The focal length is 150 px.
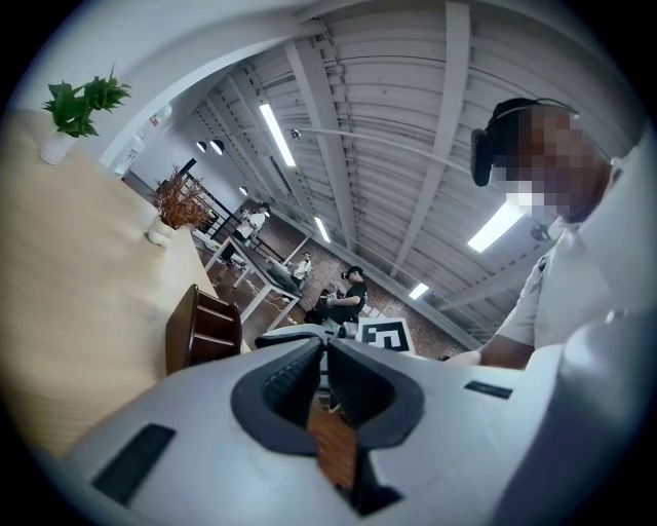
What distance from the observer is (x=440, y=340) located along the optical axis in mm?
3748

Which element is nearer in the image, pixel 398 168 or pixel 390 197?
pixel 398 168

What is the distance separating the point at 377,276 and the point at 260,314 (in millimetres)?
3594

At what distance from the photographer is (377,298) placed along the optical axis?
15.113ft

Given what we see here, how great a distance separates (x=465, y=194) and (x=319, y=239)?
14.518 feet

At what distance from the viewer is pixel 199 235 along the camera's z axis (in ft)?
9.172

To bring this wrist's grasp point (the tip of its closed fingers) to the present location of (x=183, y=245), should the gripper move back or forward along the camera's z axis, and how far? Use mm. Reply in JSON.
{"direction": "forward", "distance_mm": 441}

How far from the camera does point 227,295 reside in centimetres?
205.7

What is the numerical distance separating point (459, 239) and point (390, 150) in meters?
1.729

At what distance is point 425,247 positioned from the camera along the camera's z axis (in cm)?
279.4

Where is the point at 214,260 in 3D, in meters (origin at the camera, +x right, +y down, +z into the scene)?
(-1.614, -0.035, 1.930)

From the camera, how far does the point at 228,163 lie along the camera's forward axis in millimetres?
4332

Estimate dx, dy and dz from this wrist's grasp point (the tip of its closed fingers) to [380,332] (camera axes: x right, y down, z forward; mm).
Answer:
(57, 33, 67)

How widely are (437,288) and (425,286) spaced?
126.2 cm

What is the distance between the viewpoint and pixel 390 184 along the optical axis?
2242 millimetres

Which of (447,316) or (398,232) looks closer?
(398,232)

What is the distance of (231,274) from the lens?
113.73 inches

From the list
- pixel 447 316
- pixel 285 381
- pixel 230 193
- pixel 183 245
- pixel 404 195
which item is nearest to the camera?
pixel 285 381

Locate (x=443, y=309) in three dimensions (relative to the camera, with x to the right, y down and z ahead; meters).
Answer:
(3.118, 1.256, 3.500)

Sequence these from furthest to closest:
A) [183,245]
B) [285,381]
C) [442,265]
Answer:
[442,265], [183,245], [285,381]

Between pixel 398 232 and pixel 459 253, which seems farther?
pixel 398 232

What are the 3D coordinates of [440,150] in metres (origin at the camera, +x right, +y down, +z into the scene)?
(1.040, -1.032, 1.049)

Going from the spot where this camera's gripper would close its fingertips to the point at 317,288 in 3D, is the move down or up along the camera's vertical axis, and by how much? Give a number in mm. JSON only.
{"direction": "down", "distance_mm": 723}

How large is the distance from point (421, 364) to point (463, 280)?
12.449ft

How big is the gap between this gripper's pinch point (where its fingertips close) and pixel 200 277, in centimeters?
61.2

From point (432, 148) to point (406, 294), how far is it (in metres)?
3.959

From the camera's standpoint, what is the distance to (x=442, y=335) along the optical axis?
379.9 centimetres
